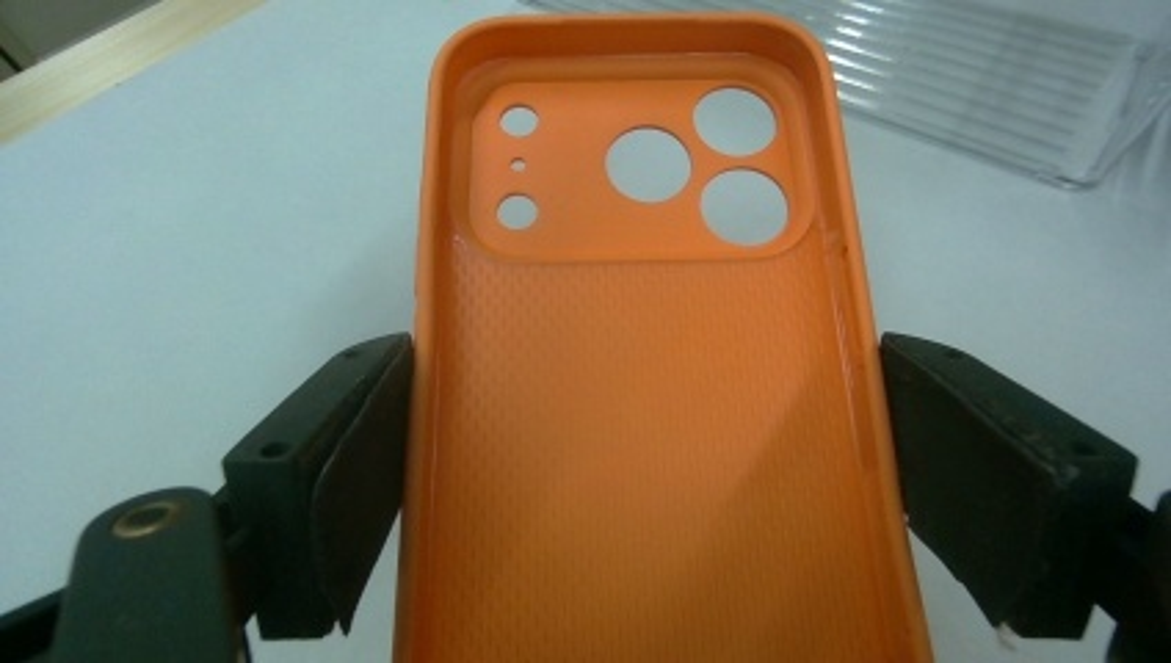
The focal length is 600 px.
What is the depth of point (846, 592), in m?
0.083
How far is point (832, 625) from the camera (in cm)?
8.1
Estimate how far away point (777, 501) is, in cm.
8.7
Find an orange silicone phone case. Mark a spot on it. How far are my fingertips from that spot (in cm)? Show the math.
Where the fingertips would meet: pixel (637, 371), depth ≈ 11.4 cm
Orange silicone phone case: pixel (653, 517), depth ≈ 8.6 cm
Ahead = object depth - fingertip depth = 8.6 - 11.4 = -2.8 cm
Right of the fingertips ≈ 0.0 cm
Down from the fingertips ≈ 1.9 cm
Total distance = √(ahead² + right² + down²) = √((-2.8)² + 0.0² + 1.9²) = 3.4 cm
